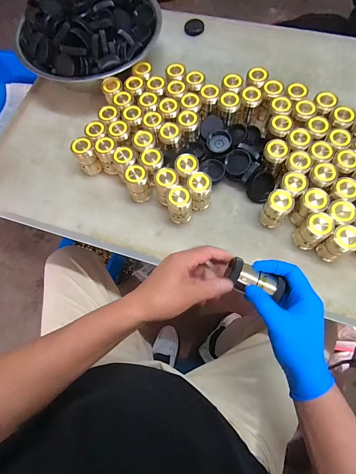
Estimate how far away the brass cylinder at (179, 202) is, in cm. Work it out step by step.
Edge pixels: (178, 185), (180, 224)
Physical size ≈ 6.4 cm
Size in pixels = √((180 - 178)² + (224 - 185)²) = 39 px
Focal length ≈ 270 px
Distance = focal length × physical size / size in pixels = 270 × 6.4 / 39 = 44.3 cm
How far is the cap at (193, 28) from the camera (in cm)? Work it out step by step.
Edge pixels: (183, 27), (204, 27)
Physical size ≈ 4.7 cm
Size in pixels = 204 - 183 = 21 px
Distance = focal length × physical size / size in pixels = 270 × 4.7 / 21 = 60.4 cm
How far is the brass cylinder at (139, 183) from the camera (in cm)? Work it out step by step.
Edge pixels: (133, 164), (142, 202)
Physical size ≈ 6.6 cm
Size in pixels = √((142 - 133)² + (202 - 164)²) = 39 px
Distance = focal length × physical size / size in pixels = 270 × 6.6 / 39 = 45.7 cm
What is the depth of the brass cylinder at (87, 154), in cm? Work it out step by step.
Edge pixels: (77, 138), (94, 176)
Physical size ≈ 7.3 cm
Size in pixels = √((94 - 77)² + (176 - 138)²) = 42 px
Distance = focal length × physical size / size in pixels = 270 × 7.3 / 42 = 46.9 cm
